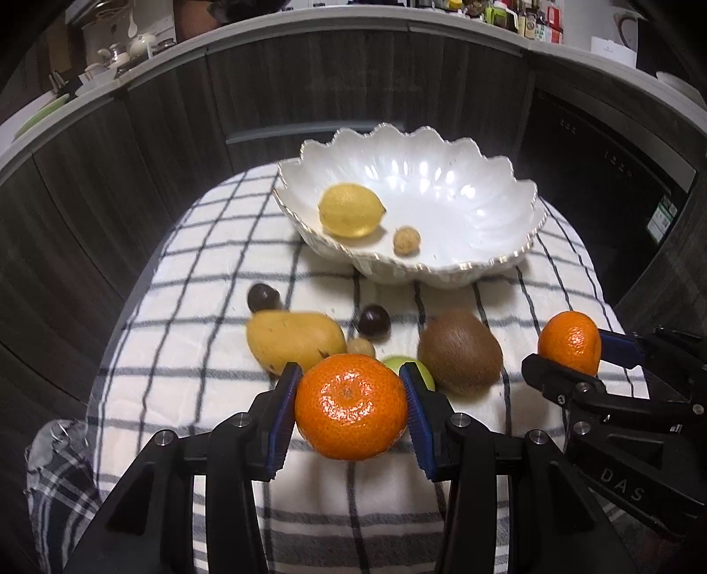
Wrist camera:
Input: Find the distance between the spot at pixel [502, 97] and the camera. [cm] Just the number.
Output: 57
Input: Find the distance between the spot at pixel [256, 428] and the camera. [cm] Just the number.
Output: 7
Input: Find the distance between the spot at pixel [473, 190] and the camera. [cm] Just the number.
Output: 31
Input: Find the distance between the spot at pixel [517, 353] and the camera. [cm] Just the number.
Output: 20
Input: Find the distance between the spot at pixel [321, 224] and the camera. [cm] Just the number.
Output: 27
